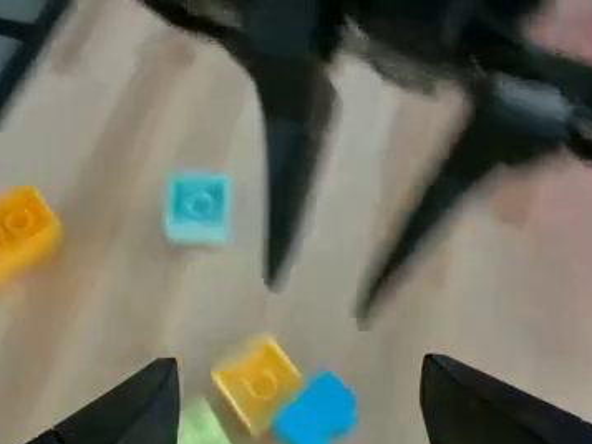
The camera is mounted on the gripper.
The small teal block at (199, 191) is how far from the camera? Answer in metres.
0.28 m.

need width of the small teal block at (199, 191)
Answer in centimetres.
3 cm.

